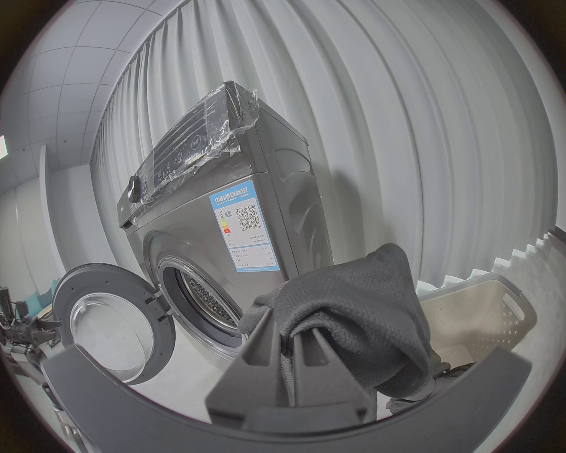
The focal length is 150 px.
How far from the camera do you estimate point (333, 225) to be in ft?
2.28

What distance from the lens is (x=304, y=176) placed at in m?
0.35

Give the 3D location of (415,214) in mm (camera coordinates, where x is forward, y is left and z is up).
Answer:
(530, -569, 51)

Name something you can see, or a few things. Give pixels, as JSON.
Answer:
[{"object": "basket", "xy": [478, 313]}]

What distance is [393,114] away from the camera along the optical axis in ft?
1.47

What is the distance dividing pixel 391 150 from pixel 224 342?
3.082 feet

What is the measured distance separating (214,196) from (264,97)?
0.74m

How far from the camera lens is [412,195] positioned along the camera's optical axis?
1.702 ft

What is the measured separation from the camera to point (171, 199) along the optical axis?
8.22 inches

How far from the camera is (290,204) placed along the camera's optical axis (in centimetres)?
22.4

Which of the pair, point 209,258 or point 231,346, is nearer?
point 209,258

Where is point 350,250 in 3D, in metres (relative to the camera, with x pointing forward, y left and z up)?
(0.717, -0.332, -0.121)

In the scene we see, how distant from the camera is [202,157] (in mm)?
153

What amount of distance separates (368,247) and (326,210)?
0.26 m

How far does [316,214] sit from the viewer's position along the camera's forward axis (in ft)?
1.30

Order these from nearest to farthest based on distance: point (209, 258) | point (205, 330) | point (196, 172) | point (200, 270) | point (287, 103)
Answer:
point (196, 172), point (209, 258), point (200, 270), point (205, 330), point (287, 103)

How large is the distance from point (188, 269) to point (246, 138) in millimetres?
260

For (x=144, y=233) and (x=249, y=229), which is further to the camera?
(x=144, y=233)
